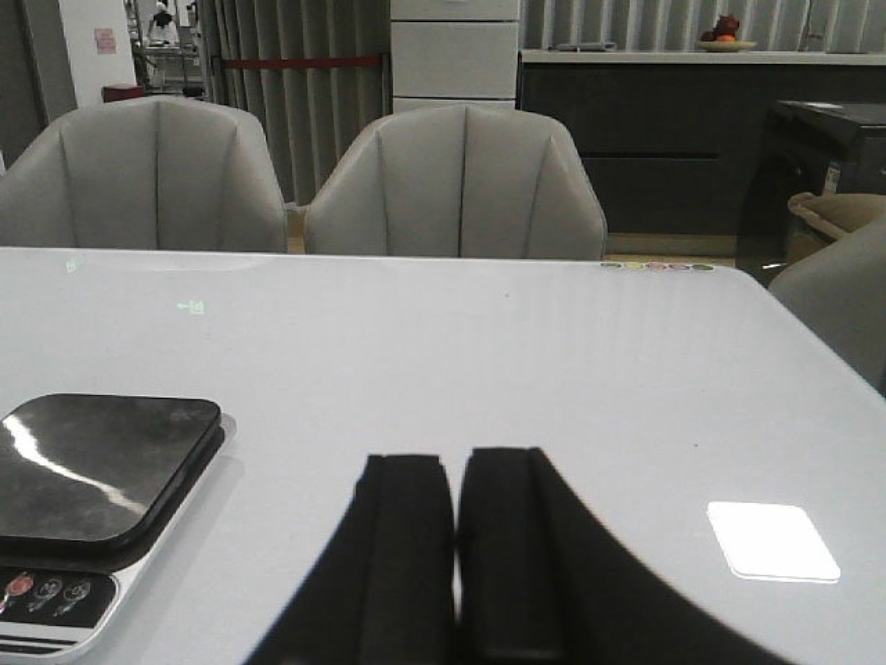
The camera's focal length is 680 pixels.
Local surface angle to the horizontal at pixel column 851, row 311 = 83°
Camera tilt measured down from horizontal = 24°
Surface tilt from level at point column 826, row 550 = 0°
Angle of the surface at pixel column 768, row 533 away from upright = 89°
